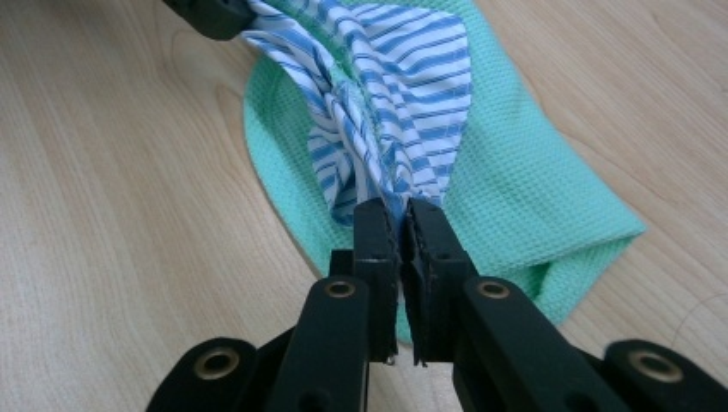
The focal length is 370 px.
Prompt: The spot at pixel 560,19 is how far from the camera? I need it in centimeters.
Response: 20.8

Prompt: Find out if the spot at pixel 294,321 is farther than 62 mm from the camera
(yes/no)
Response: yes

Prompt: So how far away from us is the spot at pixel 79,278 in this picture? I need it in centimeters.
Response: 13.6

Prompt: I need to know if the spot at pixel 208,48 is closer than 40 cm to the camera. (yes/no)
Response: yes

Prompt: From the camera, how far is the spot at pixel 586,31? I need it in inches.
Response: 8.1

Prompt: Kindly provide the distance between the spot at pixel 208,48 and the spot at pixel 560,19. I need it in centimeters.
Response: 19.0

